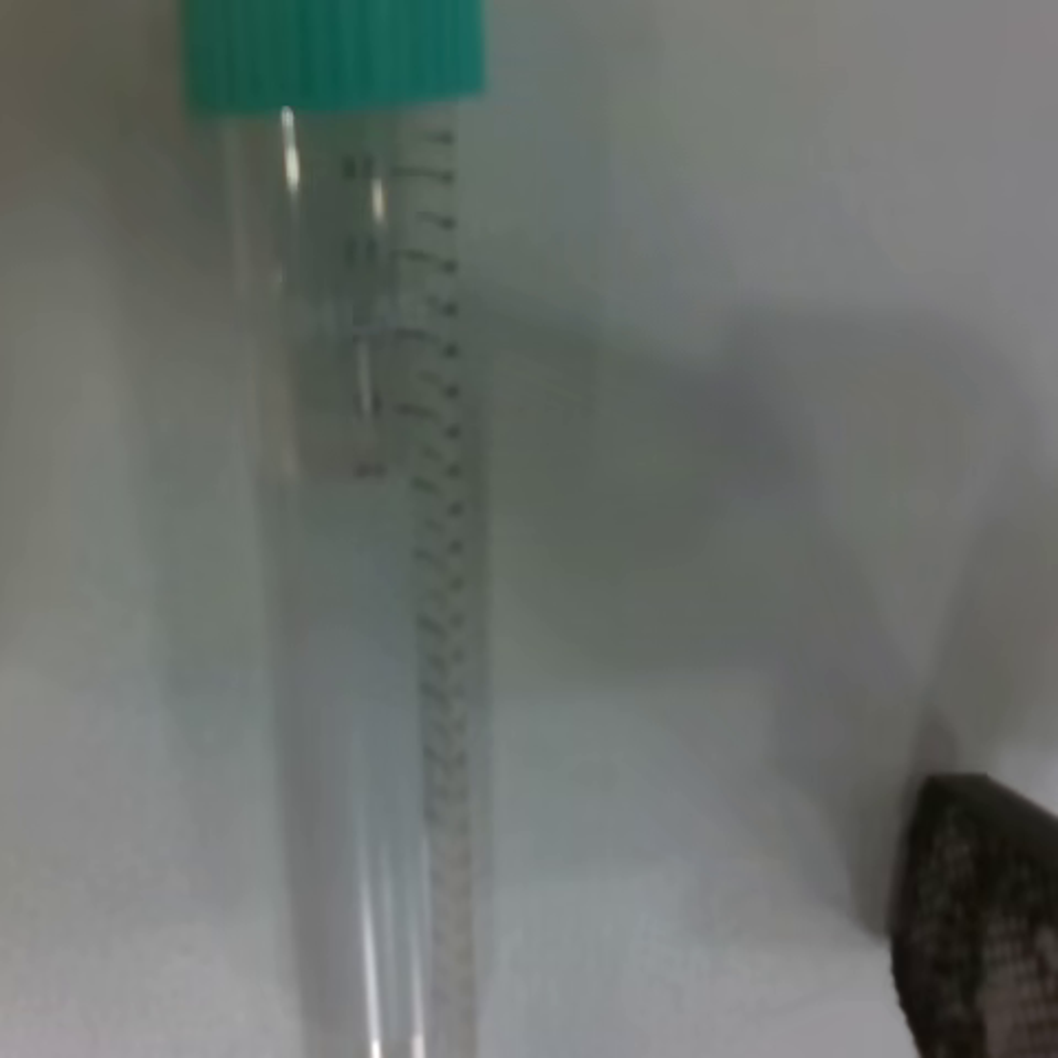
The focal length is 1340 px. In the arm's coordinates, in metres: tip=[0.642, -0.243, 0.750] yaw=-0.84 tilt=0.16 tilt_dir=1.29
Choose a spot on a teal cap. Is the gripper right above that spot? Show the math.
Teal cap: pixel (333, 47)
Where the gripper would land: (388, 791)
Gap right in the image ≈ -0.005 m
Gap up in the image ≈ 0.069 m
Image right, in the arm's axes = (cos(yaw), sin(yaw)) = (cos(-0.84), sin(-0.84)) = (0.667, -0.745)
Image up, in the arm's axes = (-sin(yaw), cos(yaw)) = (0.745, 0.667)
Move = gap right * image right + gap up * image up = -0.005 * (0.667, -0.745) + 0.069 * (0.745, 0.667) = (0.048, 0.050) m
Target = tip + move = (0.642, -0.243) + (0.048, 0.050) = (0.690, -0.193) m
Length of the move = sqrt(0.048^2 + 0.050^2) = 0.069 m
Lined up (within 0.02 m)? 0.069 >= 0.02, so no
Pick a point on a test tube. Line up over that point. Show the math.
Test tube: pixel (366, 554)
Where the gripper would land: (388, 791)
Gap right in the image ≈ -0.002 m
Gap up in the image ≈ 0.025 m
Image right, in the arm's axes = (cos(yaw), sin(yaw)) = (cos(-0.84), sin(-0.84)) = (0.667, -0.745)
Image up, in the arm's axes = (-sin(yaw), cos(yaw)) = (0.745, 0.667)
Move = gap right * image right + gap up * image up = -0.002 * (0.667, -0.745) + 0.025 * (0.745, 0.667) = (0.017, 0.018) m
Target = tip + move = (0.642, -0.243) + (0.017, 0.018) = (0.659, -0.225) m
Length of the move = sqrt(0.017^2 + 0.018^2) = 0.025 m
Lined up before moving (within 0.02 m)? 0.025 >= 0.02, so no
